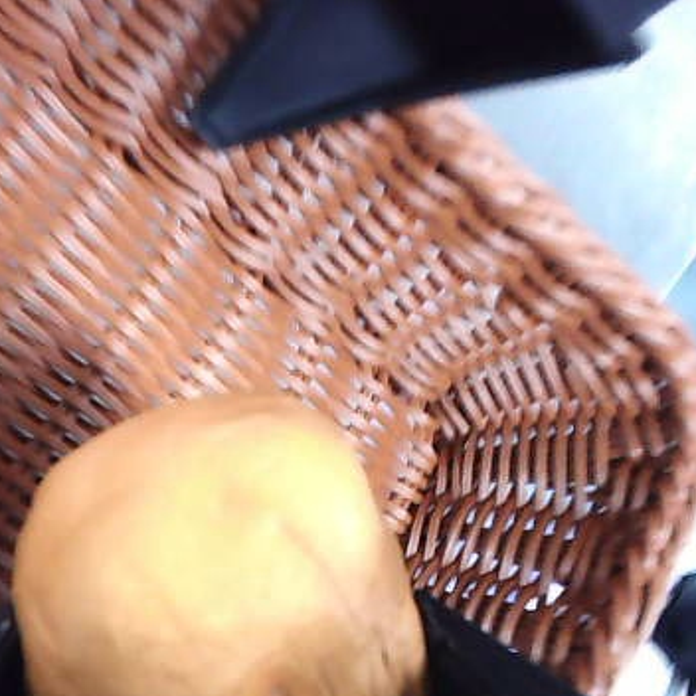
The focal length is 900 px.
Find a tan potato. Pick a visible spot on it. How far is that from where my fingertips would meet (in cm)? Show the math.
Where the fingertips would meet: at (221, 623), depth ≈ 13.3 cm
Tan potato: at (218, 641), depth ≈ 12.0 cm
Ahead = object depth − fingertip depth = 12.0 − 13.3 = -1.3 cm
Right of the fingertips ≈ 0.0 cm
Down from the fingertips ≈ 0.0 cm
Distance = √(ahead² + right² + down²) = √((-1.3)² + 0.0² + 0.0²) = 1.3 cm
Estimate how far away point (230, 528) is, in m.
0.122
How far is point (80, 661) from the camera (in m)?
0.125
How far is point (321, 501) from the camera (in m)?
0.126
